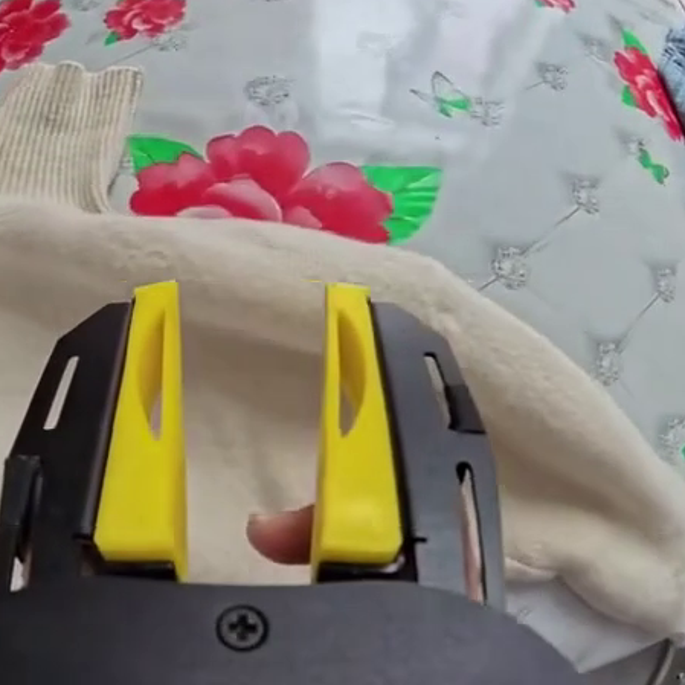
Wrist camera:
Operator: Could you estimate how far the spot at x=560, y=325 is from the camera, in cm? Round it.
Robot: About 31 cm
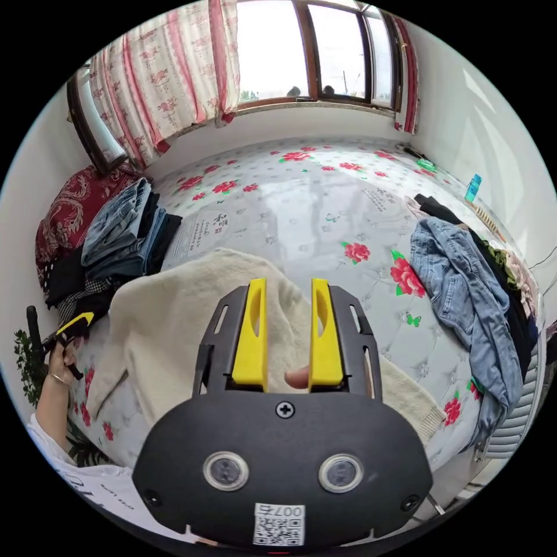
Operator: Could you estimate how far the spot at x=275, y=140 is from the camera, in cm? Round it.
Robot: About 109 cm
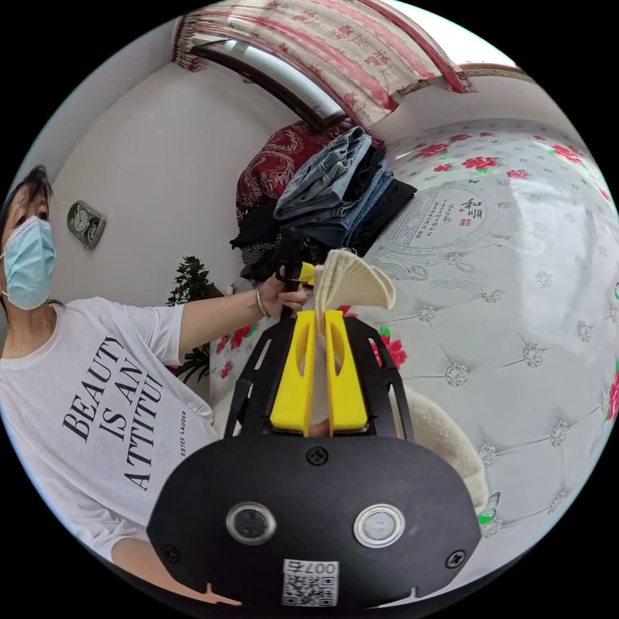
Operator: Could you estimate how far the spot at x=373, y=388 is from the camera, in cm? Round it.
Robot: About 7 cm
